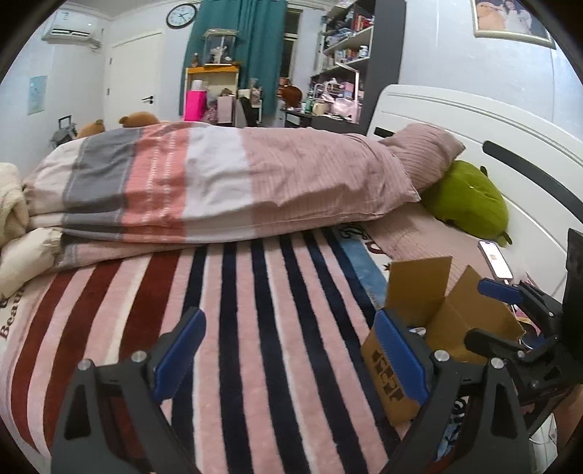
Based on this photo, what's the distance between point (x=407, y=264) and point (x=220, y=306) (m)? 0.317
Of point (x=249, y=107) and point (x=256, y=93), which is a longer way from the camera? point (x=256, y=93)
Quick one: depth of point (x=456, y=275) (m)? 0.392
Depth ordering question: point (x=220, y=306) in front of point (x=407, y=264) relative to the camera? Answer yes or no. no
Depth of point (x=328, y=135) minus depth of point (x=241, y=302) (m)? 0.183
